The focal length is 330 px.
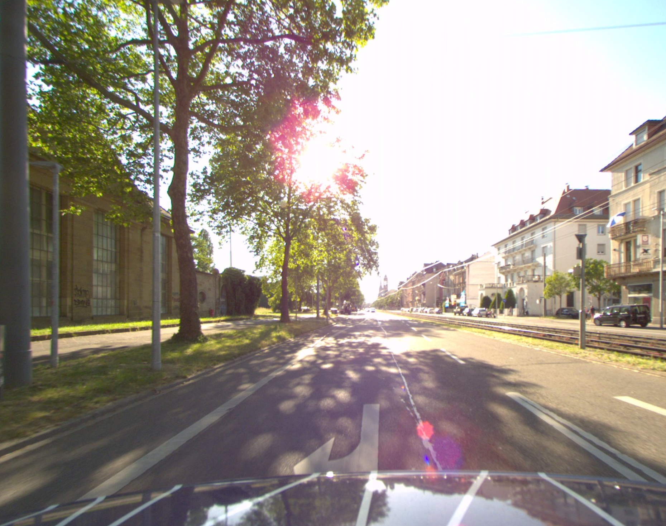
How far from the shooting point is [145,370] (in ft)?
27.6

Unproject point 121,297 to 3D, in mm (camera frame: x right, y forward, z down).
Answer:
(-13227, 22667, 2382)

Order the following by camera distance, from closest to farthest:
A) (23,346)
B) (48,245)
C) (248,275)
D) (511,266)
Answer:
(23,346), (48,245), (248,275), (511,266)

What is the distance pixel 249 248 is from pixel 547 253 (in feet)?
160

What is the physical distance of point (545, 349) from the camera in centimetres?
963

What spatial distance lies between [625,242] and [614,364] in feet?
100

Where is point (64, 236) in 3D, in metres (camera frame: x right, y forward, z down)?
(-13.42, 18.89, -1.13)

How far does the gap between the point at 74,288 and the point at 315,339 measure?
42.4 feet

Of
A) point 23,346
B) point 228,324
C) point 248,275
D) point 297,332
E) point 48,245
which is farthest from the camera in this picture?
point 248,275

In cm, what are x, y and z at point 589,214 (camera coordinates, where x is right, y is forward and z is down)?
(4116, 4876, -774)

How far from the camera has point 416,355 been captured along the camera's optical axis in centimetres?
1002

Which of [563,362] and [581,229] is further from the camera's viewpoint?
[581,229]

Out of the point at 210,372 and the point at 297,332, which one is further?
the point at 297,332

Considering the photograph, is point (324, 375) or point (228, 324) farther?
point (228, 324)

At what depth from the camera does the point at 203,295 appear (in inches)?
1347

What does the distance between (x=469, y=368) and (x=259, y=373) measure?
5.46 m

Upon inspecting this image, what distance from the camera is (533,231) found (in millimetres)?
56391

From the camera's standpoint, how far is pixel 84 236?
1999 centimetres

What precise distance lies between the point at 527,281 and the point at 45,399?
57187 mm

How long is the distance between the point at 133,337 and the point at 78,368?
8377mm

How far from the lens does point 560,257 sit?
4928 centimetres

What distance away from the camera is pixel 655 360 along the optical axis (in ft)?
24.8

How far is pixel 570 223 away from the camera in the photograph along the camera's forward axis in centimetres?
4985
